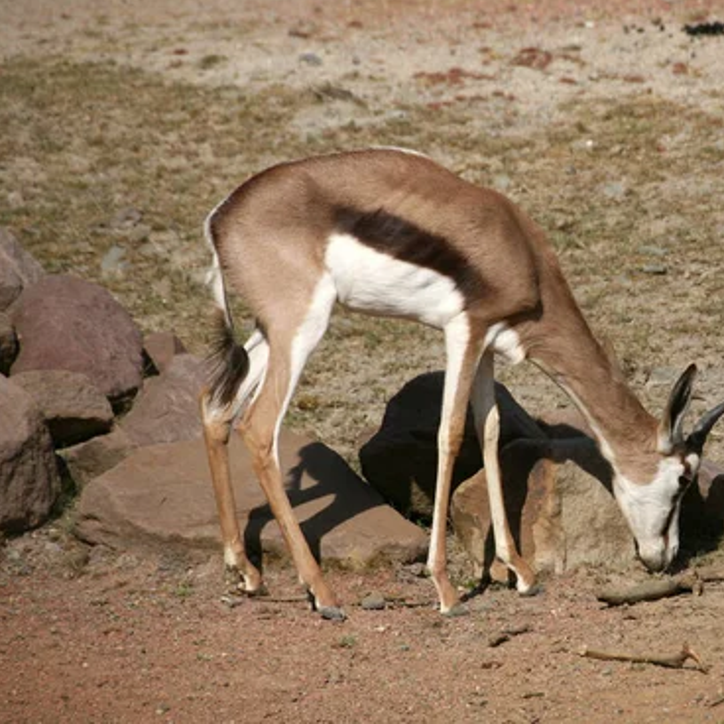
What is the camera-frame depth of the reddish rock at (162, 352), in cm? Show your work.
Opposite edges: (146, 362), (180, 338)
True span parallel to the image plane ≈ 27.3 cm
Span in the image = √((180 - 146)² + (362 - 338)²) = 42 px
Focal length ≈ 2850 px
Depth = focal length · true span / span in the image = 2850 · 27.3 / 42 = 1852.5 cm
